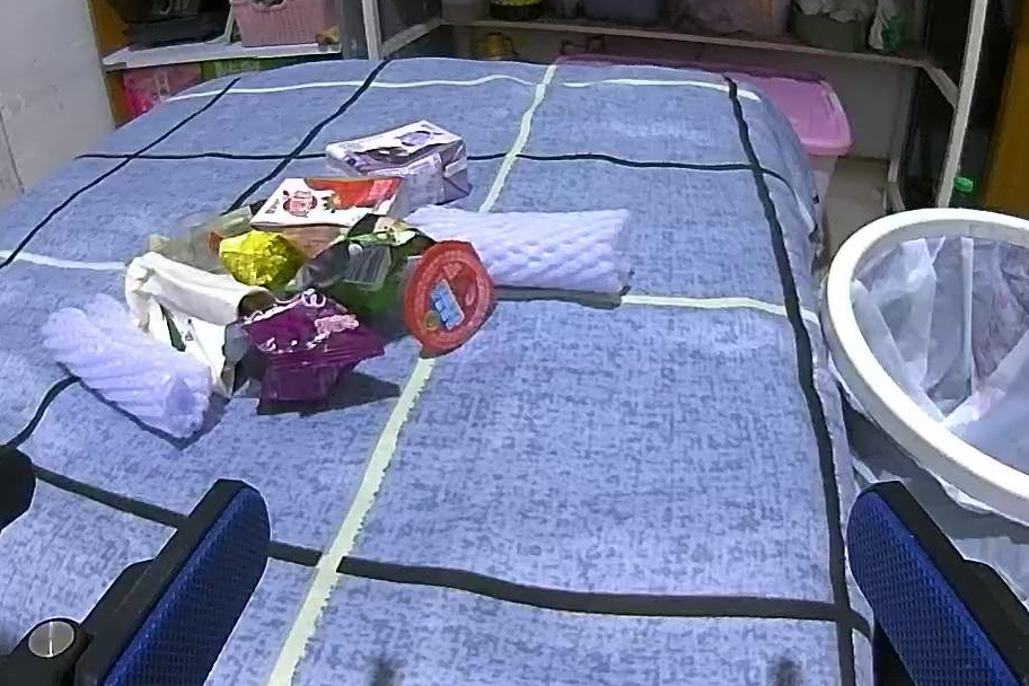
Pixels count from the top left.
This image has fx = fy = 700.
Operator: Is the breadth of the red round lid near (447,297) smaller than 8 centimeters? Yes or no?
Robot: yes
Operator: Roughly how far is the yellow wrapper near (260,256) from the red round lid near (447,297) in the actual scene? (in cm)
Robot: 9.2
